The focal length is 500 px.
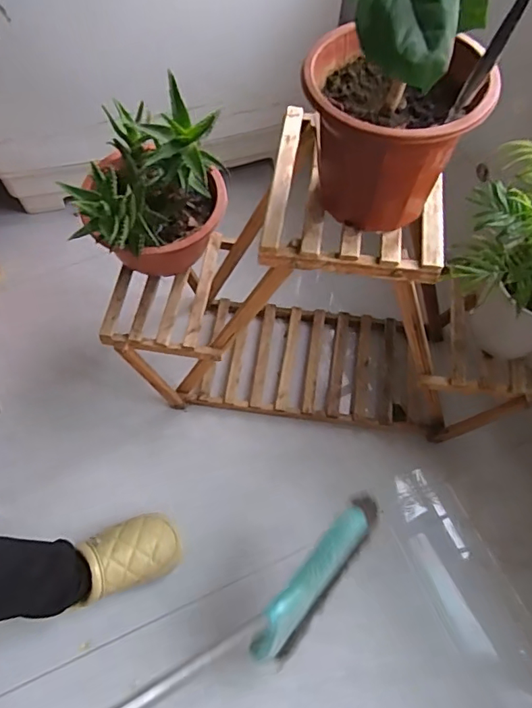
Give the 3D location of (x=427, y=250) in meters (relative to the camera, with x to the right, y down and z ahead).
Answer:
(0.187, -0.121, 0.597)

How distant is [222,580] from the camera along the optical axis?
0.91m

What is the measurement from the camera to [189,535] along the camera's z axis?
96.5cm

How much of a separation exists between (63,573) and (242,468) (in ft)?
1.27

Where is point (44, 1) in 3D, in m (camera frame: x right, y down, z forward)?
(-0.409, -0.650, 0.909)

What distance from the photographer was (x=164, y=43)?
3.320ft

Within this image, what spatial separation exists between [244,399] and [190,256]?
1.096 feet

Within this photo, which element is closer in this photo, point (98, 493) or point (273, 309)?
point (98, 493)

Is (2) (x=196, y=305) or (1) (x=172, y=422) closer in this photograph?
(2) (x=196, y=305)

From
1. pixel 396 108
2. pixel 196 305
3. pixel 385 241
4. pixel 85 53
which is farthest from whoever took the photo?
pixel 85 53

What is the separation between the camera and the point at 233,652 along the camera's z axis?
70.1 cm

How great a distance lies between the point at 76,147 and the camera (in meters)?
1.10

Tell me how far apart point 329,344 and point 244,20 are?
67.5 centimetres

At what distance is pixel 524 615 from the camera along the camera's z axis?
892 millimetres

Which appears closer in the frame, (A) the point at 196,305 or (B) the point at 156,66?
(A) the point at 196,305

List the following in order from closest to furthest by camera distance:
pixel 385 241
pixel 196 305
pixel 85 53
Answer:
1. pixel 385 241
2. pixel 196 305
3. pixel 85 53

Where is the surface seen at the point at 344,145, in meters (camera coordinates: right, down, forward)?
(0.092, -0.246, 0.601)

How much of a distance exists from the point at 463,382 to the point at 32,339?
0.91 meters

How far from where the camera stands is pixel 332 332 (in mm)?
1138

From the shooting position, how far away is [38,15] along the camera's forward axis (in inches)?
36.40

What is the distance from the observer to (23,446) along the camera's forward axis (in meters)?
1.03

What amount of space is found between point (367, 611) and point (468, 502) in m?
0.29

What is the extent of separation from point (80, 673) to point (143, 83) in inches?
45.02
